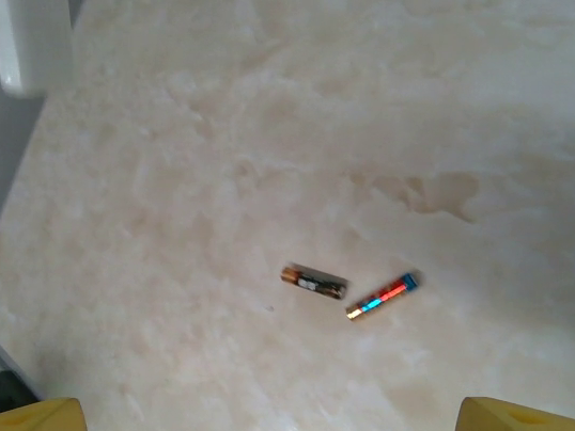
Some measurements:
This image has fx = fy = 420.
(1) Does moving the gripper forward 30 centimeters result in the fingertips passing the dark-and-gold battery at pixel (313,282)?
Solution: yes
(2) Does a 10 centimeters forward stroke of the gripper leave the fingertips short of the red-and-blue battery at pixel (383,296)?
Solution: yes
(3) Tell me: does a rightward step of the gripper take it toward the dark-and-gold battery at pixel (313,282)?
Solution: yes
